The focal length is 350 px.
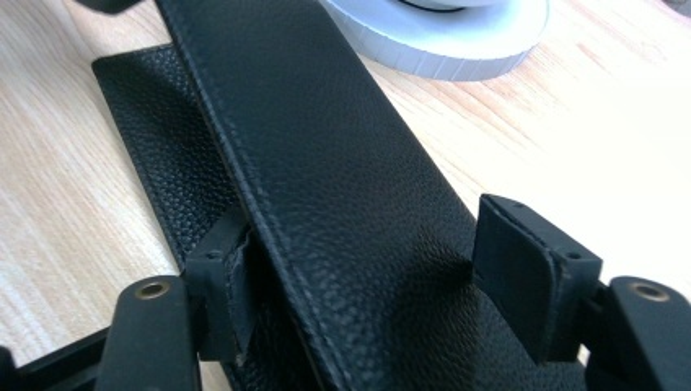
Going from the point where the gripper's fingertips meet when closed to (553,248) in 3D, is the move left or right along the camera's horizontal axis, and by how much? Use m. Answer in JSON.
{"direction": "right", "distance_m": 0.030}

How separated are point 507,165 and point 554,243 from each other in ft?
0.35

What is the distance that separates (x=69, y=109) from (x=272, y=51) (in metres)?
0.08

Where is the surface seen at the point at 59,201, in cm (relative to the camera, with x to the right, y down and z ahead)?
(-9.0, 0.1, 11.1)

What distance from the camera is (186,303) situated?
0.186ft

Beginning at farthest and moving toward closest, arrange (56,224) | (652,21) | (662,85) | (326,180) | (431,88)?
(652,21), (662,85), (431,88), (56,224), (326,180)

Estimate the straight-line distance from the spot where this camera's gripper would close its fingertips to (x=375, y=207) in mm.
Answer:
26

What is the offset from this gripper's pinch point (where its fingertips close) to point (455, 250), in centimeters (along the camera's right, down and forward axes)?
(2.0, 0.6, -1.9)

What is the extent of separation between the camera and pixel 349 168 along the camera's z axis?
9.0 cm

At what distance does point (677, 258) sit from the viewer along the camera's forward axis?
16.4 cm

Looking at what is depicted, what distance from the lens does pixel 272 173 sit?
0.08 meters

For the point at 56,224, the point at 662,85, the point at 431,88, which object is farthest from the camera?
the point at 662,85

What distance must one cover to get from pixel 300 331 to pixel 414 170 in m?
0.06

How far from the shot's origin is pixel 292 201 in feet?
0.25

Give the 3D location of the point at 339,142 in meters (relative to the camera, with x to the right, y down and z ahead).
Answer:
(-0.001, -0.014, 0.093)

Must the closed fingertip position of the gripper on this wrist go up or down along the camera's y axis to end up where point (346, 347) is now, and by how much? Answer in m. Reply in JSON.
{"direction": "down", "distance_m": 0.019}

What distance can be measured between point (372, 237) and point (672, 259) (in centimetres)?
16.8

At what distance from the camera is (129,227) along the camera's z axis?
11.2 cm

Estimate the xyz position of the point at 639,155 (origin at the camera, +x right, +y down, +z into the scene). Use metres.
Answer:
(0.161, -0.022, 0.191)

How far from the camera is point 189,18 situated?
0.09 m

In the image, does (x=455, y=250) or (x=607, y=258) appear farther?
(x=607, y=258)

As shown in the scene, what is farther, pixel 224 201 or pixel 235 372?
pixel 224 201

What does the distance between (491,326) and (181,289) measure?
0.229 feet

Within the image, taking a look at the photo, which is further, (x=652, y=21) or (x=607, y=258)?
(x=652, y=21)

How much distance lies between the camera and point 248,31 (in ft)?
0.33

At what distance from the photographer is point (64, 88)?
128 millimetres
